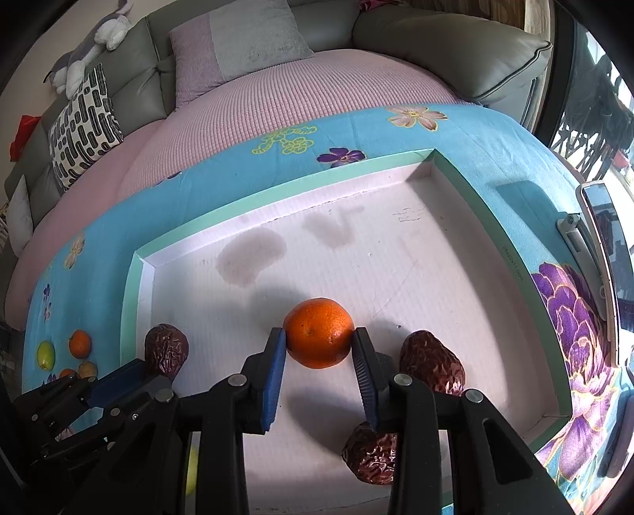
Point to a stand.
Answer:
(584,256)

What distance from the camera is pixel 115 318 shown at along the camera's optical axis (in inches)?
7.73

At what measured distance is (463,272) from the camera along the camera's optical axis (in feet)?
0.485

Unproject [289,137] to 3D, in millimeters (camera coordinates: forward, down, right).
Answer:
(263, -164, -32)

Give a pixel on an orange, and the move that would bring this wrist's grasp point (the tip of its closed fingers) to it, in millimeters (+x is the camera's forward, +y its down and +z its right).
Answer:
(319,332), offset (-12, -7, 0)

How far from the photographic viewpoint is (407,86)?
1.000 feet

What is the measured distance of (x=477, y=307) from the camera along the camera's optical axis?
0.443 feet

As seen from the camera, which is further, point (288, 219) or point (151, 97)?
point (151, 97)

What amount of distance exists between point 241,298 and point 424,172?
187mm

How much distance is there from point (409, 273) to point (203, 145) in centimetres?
36.5

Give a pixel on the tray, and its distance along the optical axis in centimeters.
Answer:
(131, 300), 16.8 centimeters

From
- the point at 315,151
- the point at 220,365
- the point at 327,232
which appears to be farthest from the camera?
the point at 315,151

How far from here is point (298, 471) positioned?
0.112 m

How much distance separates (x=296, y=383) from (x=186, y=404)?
0.267ft

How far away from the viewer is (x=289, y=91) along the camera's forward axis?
0.337 meters

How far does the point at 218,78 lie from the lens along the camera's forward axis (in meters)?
0.453

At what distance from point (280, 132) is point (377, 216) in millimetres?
189

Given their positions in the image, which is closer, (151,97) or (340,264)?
(340,264)

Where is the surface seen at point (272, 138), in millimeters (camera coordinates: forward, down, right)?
(270, -169, -55)

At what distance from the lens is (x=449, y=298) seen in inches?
5.62
